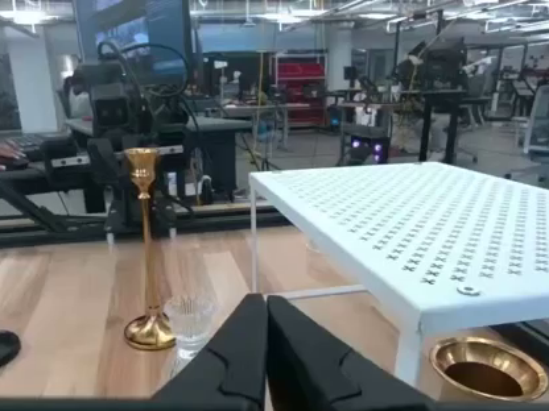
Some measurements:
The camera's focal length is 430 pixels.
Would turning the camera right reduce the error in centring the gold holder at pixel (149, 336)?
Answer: no
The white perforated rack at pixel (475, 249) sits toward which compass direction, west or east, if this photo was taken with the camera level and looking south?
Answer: west
